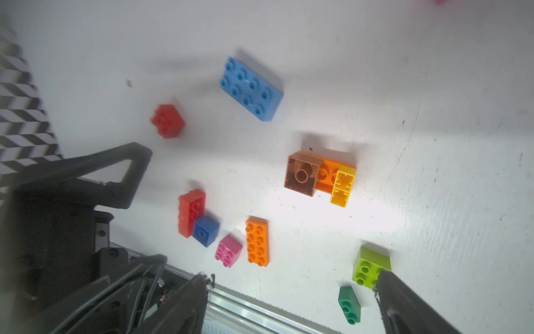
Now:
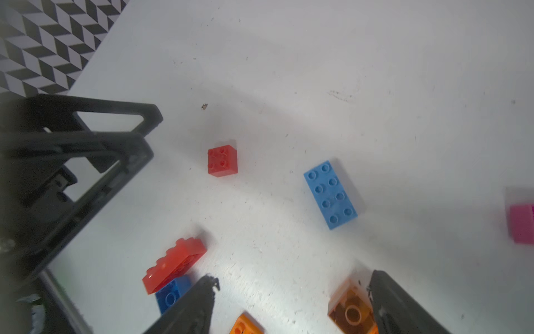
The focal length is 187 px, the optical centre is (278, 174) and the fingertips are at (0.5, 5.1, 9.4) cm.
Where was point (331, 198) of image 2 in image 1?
[247, 92]
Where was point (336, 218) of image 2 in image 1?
[259, 108]
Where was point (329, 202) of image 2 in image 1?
[247, 97]
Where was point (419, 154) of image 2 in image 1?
out of view
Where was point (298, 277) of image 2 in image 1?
[268, 174]
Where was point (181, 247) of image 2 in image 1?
[183, 201]
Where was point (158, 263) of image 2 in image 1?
[179, 218]
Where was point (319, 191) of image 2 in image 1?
[236, 92]
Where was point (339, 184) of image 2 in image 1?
[247, 73]
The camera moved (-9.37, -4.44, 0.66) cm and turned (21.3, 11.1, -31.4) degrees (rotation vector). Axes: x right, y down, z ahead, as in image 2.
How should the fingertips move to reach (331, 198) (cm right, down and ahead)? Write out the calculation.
Match in image 1: (247, 92)
Lens distortion: small
With the camera's turn undone = (247, 92) rotated by (-21.3, -11.1, 31.4) degrees = (242, 149)
Shift in x = 242 - 331 = -89 px
Pixels from centre = 242 - 278 = -36 px
Depth = (focal length * move right - pixels from centre * move ahead) / shift = (187 * (-9.37) - (-36) * 0.66) / (-89) = (-1752.19 - (-23.76)) / (-89) = -1728.43 / (-89) = 19.4 cm
Right of the camera ≈ 5.4 cm
Down from the camera ≈ 2.3 cm
Offset = (right, down, depth) - fingertips = (5.4, 2.3, 19.4) - (0.5, 5.1, 9.4) = (4.9, -2.8, 10.0) cm
Between the fingers? no
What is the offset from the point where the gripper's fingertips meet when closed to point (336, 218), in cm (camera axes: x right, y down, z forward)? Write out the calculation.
Match in image 1: (259, 108)
Lens distortion: small
With the camera's turn undone = (259, 108) rotated by (-21.3, -11.1, 31.4) degrees = (243, 167)
Shift in x = 243 - 336 = -93 px
Pixels from centre = 243 - 278 = -35 px
Depth = (focal length * move right - pixels from centre * move ahead) / shift = (187 * (-9.37) - (-35) * 0.66) / (-93) = (-1752.19 - (-23.1)) / (-93) = -1729.09 / (-93) = 18.6 cm
Right of the camera ≈ 5.7 cm
Down from the camera ≈ 4.1 cm
Offset = (right, down, depth) - fingertips = (5.7, 4.1, 18.6) - (0.5, 5.1, 9.4) = (5.2, -1.0, 9.2) cm
Between the fingers? no
